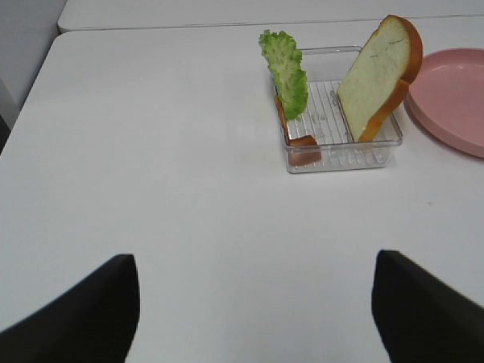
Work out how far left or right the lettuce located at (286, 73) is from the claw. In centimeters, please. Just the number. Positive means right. 5
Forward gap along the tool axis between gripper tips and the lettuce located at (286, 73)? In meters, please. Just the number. 0.42
